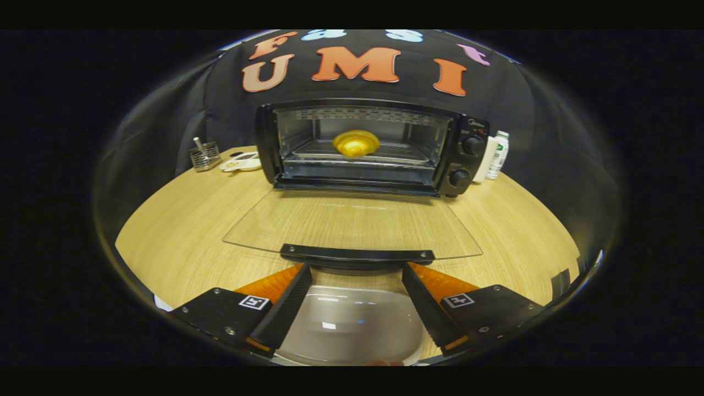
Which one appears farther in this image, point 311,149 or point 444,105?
point 444,105

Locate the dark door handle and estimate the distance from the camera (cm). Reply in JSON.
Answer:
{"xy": [357, 254], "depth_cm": 16.2}

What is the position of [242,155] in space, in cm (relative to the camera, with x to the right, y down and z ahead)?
(-38.6, -19.4, 49.7)

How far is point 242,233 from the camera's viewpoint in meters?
0.221

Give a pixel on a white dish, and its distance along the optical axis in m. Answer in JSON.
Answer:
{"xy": [242, 161], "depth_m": 0.444}

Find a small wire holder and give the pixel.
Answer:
[204,155]

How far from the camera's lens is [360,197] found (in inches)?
12.61

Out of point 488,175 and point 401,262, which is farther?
point 488,175

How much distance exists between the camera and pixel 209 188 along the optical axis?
0.329m

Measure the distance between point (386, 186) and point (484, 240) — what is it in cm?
20.1

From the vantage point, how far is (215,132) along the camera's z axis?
0.748 meters

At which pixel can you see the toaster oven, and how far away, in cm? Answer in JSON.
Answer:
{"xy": [368, 148], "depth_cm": 27.1}

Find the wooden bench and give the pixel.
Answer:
(165, 230)

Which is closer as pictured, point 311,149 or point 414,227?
point 414,227

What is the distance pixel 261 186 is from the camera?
1.113 ft

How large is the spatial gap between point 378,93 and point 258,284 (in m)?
0.805

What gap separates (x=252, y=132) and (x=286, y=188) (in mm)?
757

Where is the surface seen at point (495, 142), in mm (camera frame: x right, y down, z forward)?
(326, -170, 298)

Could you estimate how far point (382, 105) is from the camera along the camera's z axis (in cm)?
20.3

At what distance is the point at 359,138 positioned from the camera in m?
0.266

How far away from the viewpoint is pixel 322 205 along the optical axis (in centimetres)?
29.1

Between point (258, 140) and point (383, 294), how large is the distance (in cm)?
30.1
